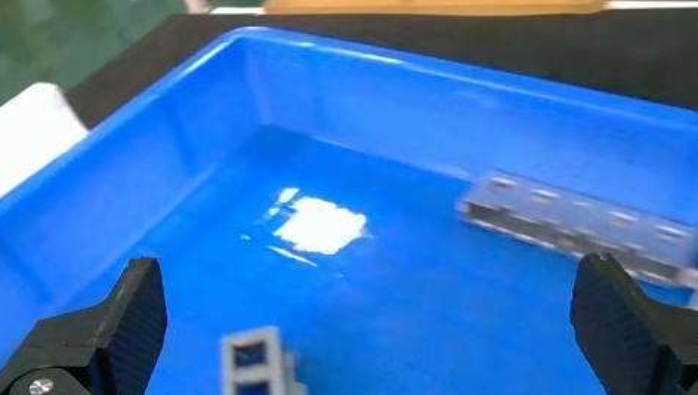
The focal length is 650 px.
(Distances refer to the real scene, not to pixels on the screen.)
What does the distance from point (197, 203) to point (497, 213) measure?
0.184 m

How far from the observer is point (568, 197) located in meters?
0.349

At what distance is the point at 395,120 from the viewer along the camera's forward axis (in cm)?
39.3

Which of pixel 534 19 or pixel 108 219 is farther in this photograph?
pixel 534 19

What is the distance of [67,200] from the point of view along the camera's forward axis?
342mm

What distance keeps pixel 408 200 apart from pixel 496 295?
0.085 meters

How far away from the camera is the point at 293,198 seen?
0.397 m

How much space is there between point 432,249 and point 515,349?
0.249 ft

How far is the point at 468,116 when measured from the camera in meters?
0.361

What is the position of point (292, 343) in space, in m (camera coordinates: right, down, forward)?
(-0.029, 0.073, 0.316)

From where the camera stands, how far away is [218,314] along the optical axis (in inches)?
13.20

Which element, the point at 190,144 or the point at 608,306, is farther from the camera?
the point at 190,144

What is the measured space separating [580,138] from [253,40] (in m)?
0.213

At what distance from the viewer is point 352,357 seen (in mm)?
306

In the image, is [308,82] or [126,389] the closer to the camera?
[126,389]

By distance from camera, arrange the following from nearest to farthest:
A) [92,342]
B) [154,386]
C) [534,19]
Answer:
[92,342] < [154,386] < [534,19]

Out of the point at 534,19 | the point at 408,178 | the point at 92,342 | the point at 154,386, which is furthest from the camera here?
the point at 534,19

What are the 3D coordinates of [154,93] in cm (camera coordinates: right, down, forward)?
(-11.5, -6.1, 38.2)

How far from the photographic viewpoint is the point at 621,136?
0.315m

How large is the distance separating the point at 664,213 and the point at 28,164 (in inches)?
16.60

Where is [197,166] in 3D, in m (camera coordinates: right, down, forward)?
(-0.099, -0.020, 0.417)

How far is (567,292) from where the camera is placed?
321mm

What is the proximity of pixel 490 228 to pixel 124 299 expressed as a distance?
257 millimetres
